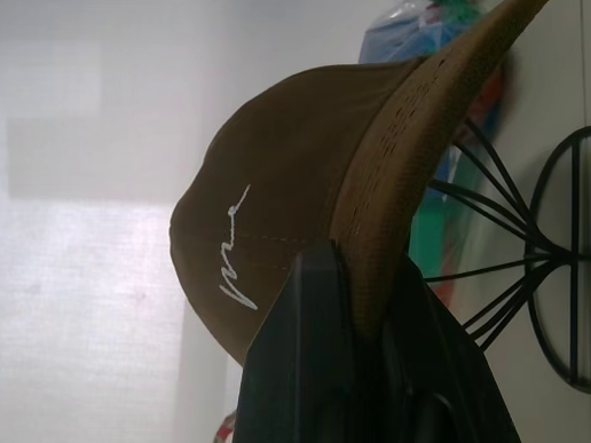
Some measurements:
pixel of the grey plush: not in this picture
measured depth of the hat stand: 24.3 cm
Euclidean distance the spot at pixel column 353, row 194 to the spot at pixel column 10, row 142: 83.6 cm
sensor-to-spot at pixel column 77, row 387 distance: 70.1 cm
